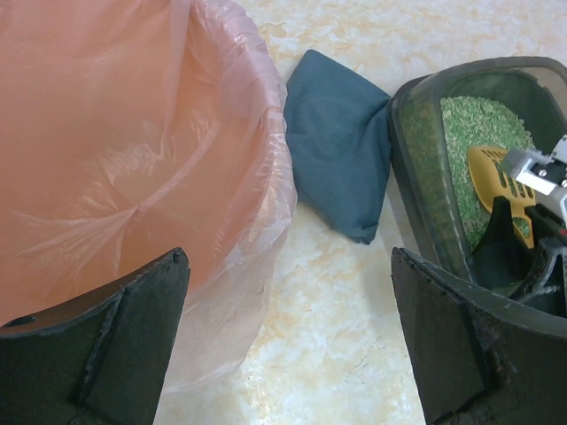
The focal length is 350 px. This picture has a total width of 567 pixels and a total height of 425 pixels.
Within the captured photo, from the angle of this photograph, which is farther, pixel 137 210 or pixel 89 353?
pixel 137 210

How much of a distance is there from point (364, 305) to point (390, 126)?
0.767 feet

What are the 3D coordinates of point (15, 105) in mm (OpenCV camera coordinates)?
(-206, -81, 259)

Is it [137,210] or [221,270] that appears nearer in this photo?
[221,270]

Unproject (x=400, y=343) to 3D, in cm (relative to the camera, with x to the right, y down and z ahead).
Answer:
(13.9, 16.0, 42.3)

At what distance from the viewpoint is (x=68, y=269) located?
0.290 m

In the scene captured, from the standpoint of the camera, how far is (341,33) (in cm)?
54.0

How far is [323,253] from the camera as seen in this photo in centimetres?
43.8

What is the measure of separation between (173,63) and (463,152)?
38.9 cm

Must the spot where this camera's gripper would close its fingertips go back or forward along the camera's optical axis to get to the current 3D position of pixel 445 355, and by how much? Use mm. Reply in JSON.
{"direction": "back", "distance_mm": 53}

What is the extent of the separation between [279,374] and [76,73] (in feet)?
1.160

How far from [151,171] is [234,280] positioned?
197 mm

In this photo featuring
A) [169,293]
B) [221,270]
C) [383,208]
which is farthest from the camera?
[383,208]

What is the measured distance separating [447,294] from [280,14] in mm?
550

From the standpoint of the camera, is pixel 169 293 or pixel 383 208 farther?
pixel 383 208

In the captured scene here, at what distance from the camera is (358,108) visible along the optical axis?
1.560 feet

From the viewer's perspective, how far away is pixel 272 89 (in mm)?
198

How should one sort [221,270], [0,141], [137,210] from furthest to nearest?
1. [137,210]
2. [0,141]
3. [221,270]

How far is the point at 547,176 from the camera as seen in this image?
11.27 inches

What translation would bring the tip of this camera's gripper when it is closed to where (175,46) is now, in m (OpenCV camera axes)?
(-0.081, -0.138, 0.095)

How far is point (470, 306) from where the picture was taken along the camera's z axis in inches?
3.30

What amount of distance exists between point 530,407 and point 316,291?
0.363 m

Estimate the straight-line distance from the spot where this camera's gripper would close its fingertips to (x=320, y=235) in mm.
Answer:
297

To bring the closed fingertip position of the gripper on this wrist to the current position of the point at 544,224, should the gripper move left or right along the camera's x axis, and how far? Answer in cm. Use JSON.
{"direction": "right", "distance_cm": 22.3}

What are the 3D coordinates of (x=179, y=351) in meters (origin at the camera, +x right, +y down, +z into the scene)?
(-0.066, 0.084, 0.209)

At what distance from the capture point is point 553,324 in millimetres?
70

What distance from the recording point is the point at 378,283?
439mm
